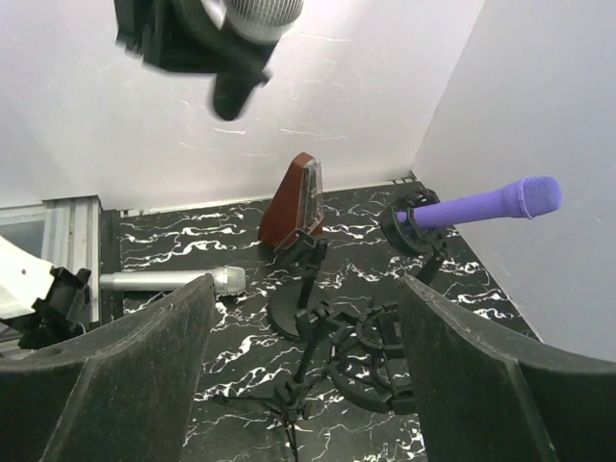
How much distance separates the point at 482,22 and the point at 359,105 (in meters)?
0.277

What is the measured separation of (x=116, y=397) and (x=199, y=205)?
2.430 feet

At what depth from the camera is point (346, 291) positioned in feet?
2.310

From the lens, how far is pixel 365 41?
686 mm

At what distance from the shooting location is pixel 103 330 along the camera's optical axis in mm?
91

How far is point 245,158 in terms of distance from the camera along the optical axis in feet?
2.613

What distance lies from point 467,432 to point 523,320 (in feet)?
2.482

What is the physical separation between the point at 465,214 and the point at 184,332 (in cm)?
44.5

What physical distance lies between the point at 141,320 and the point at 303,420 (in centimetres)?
51.0

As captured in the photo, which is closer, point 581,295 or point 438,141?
point 581,295

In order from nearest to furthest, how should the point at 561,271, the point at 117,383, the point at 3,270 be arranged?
the point at 117,383
the point at 3,270
the point at 561,271

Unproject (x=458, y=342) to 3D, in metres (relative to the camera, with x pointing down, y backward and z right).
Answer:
(0.025, -0.089, 0.036)

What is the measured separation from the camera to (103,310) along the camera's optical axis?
1.971 feet

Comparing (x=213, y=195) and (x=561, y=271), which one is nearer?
(x=561, y=271)

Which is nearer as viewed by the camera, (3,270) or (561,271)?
(3,270)

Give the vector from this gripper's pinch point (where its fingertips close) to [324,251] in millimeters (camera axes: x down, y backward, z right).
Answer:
(4, -382, 24)

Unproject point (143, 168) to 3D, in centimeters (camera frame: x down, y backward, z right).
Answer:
(-12.9, -73.5, -32.2)

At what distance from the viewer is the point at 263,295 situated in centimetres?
67.0

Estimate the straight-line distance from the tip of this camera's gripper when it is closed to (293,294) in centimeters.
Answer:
52.0

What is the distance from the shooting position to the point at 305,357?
14.57 inches

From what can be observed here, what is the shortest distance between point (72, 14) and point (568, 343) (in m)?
0.939

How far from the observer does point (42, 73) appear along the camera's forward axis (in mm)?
554

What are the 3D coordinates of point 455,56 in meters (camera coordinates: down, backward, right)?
(-0.371, -0.777, 0.306)

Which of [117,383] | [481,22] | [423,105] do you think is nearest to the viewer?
[117,383]

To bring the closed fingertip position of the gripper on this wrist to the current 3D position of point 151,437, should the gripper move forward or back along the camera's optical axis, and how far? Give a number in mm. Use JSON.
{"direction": "back", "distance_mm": 58}

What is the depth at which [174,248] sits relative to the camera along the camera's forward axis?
0.704 m

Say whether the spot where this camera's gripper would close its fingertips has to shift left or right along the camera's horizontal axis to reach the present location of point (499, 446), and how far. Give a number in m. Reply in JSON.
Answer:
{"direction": "right", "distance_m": 0.038}
